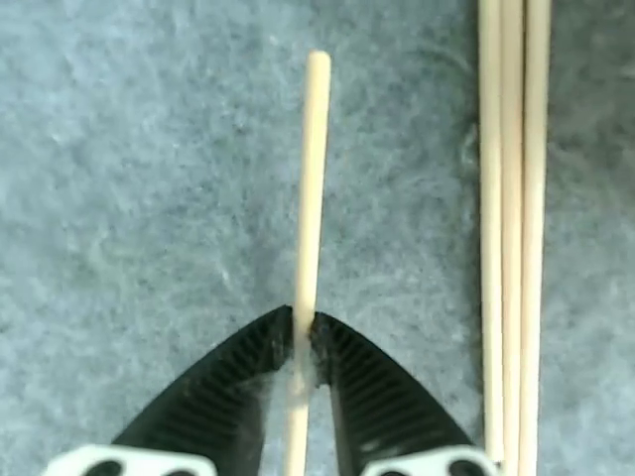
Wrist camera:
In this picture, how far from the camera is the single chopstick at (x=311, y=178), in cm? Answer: Looks like 12.5 centimetres.
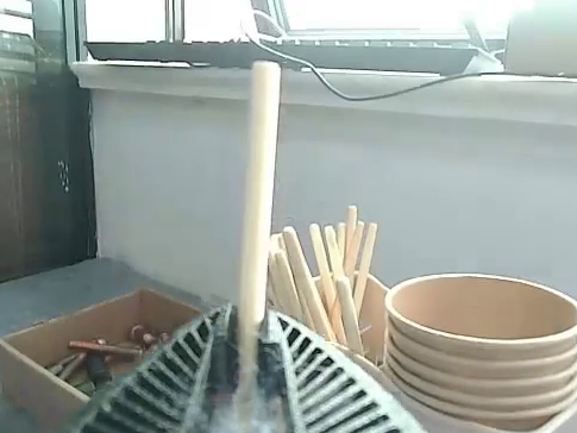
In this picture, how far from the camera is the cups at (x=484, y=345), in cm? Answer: Looks like 18.1 centimetres.
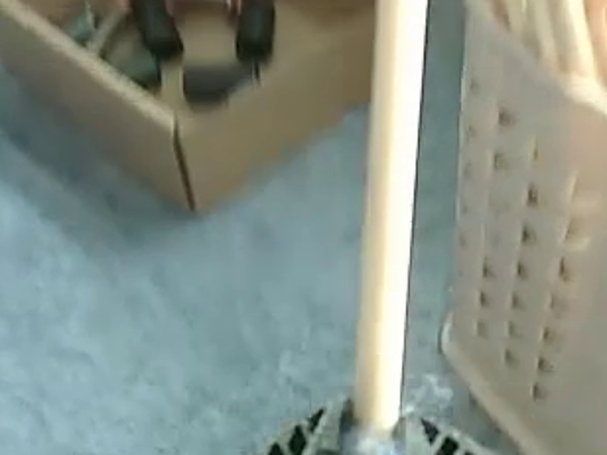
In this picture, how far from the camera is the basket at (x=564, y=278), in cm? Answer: Looks like 24.2 centimetres.
